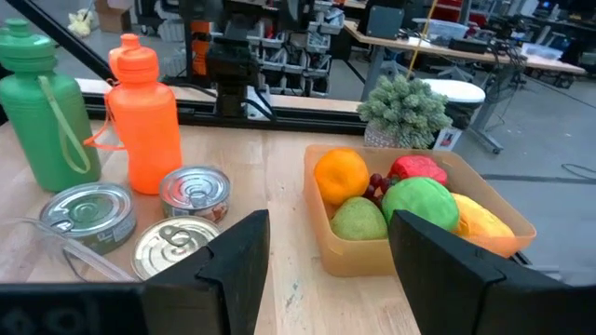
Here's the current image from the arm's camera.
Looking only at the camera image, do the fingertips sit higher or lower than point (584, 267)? Higher.
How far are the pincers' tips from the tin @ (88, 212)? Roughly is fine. 32 centimeters.
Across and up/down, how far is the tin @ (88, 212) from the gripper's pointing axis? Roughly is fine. Left 24 centimeters; down 10 centimeters.
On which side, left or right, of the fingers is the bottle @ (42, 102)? Left.
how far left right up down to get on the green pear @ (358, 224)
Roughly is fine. Right 5 centimeters; down 11 centimeters.
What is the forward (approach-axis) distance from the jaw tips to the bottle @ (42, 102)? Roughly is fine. 22 centimeters.
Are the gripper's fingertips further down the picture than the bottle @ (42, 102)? Yes.
